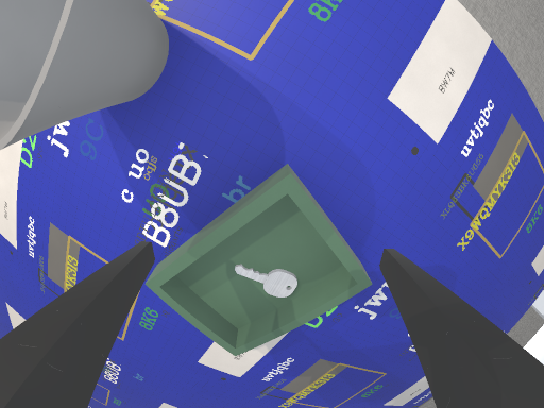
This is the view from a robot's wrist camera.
**What is the distance between the camera and the key at (272, 281)?
[1] 33 centimeters [2] 18 centimeters**
2

**Point (319, 84) or the tray at (262, 250), farther from camera?
[1] the tray at (262, 250) [2] point (319, 84)**
1

**Depth to point (123, 145), please.
[1] 3 centimeters [2] 31 centimeters [3] 15 centimeters [4] 7 centimeters**
3

**Depth check: is the cup at (77, 61) in front of point (153, 235) from the camera's point of view?
[1] Yes [2] No**
1

**Which sits further from the lens, point (430, 40) or point (451, 250)?
[1] point (430, 40) [2] point (451, 250)**
2

**camera to point (184, 48) distance pls
[1] 6 centimeters [2] 3 centimeters [3] 13 centimeters [4] 27 centimeters**
3

